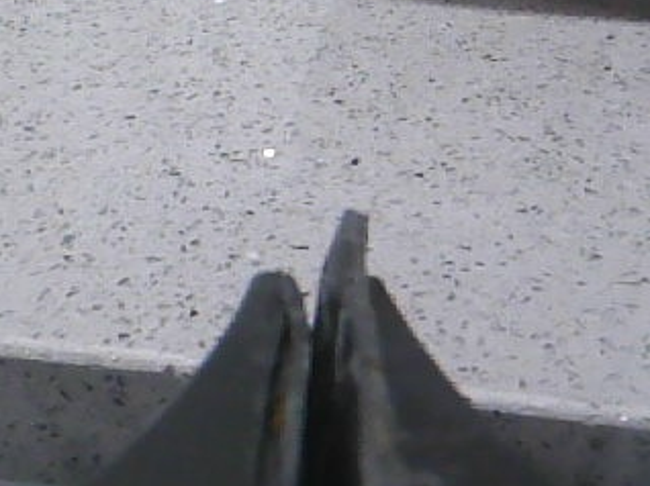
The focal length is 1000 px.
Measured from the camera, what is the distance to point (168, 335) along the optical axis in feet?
0.64

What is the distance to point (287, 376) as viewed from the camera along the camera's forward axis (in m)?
0.09

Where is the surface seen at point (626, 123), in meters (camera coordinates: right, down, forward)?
(0.078, -0.031, 0.257)

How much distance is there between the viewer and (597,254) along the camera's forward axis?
0.22 meters

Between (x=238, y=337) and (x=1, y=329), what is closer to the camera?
(x=238, y=337)

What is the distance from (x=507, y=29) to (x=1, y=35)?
14.9 centimetres

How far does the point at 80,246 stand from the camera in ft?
0.70

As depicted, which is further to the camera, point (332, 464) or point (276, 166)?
point (276, 166)

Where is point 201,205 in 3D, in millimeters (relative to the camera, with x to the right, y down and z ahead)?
(-28, -9, 226)

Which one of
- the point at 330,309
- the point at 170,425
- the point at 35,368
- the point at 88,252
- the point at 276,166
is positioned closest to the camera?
the point at 170,425

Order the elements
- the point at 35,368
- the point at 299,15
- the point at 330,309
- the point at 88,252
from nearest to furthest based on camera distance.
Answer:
the point at 330,309 < the point at 35,368 < the point at 88,252 < the point at 299,15

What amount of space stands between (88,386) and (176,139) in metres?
0.07

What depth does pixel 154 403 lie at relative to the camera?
19.4 cm

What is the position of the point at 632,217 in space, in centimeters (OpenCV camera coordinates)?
(6.9, -0.6, 22.7)

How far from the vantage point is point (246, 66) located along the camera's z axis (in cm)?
27.5

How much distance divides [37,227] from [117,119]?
4.5 cm

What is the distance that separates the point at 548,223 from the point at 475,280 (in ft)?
0.09

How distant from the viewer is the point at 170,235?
0.22 meters

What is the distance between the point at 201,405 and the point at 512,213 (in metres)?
0.16

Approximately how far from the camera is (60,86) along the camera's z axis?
26.4cm

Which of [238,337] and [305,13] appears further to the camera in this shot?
[305,13]

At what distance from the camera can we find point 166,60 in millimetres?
276

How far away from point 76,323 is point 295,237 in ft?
0.16
